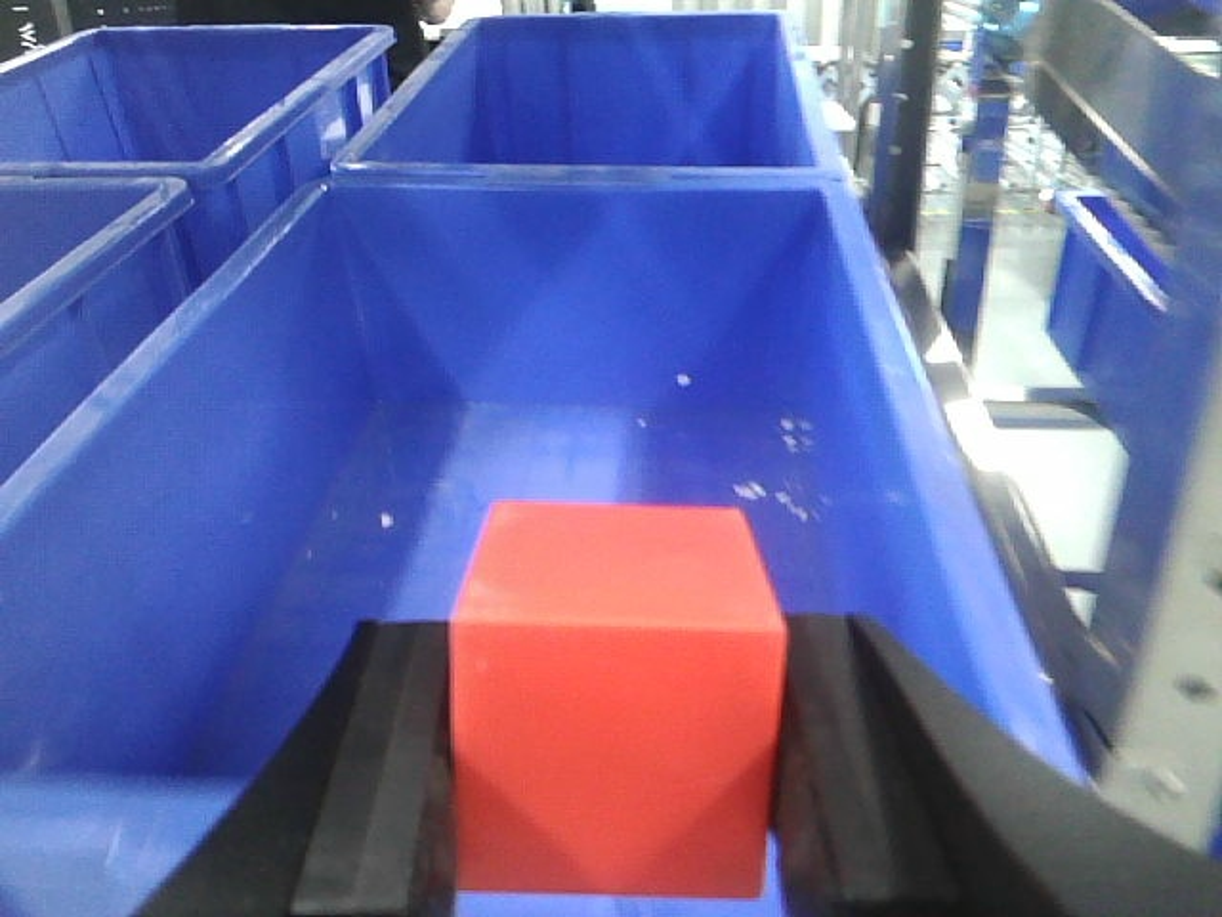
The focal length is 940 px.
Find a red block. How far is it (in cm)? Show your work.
Location: (617, 631)
Endpoints: (453, 694), (779, 704)
Apparent size = √((779 - 453)² + (704 - 694)²) = 326 px
Real size ≈ 3.4 cm
Depth = focal length · real size / apparent size = 940 · 3.4 / 326 = 9.8 cm
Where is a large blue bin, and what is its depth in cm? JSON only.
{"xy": [707, 94], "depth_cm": 99.6}
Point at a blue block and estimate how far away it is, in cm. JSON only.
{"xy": [90, 262], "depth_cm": 51.4}
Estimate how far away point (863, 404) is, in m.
0.444
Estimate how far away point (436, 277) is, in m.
0.633
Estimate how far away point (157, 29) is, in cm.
99.4
